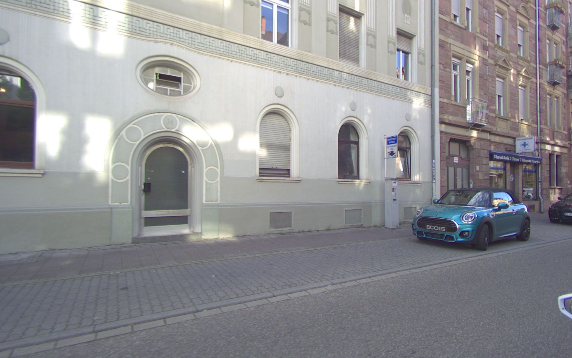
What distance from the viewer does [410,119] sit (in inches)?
470

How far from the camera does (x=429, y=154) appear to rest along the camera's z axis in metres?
12.5

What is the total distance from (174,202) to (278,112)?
401 cm

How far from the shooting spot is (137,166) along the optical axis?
700 centimetres

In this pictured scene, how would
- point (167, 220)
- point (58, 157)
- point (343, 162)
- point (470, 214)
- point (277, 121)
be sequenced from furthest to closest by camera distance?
point (343, 162), point (277, 121), point (167, 220), point (470, 214), point (58, 157)

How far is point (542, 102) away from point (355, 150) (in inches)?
610

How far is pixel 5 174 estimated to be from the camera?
5649 mm

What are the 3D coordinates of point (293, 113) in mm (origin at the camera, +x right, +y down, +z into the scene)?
(173, -1996, 9059)

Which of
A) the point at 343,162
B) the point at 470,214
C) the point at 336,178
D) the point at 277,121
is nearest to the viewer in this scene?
the point at 470,214

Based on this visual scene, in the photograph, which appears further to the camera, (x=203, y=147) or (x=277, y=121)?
(x=277, y=121)

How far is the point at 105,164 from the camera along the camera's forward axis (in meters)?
6.56

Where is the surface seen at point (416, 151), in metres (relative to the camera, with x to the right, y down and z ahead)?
(5.30, -1.18, 12.16)

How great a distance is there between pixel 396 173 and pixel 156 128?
370 inches

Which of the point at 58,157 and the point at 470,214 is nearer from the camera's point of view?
the point at 58,157

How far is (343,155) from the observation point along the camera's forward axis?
42.8 feet

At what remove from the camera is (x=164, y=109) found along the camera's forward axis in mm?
7155

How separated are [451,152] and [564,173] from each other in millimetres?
12591

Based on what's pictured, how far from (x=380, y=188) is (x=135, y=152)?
26.7 ft

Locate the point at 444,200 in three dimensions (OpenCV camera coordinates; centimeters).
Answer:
(382, 45, 718)

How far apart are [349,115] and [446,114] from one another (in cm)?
545

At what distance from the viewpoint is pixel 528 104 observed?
57.3ft

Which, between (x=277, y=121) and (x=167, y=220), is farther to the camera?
(x=277, y=121)

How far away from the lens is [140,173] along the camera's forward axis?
7150 millimetres
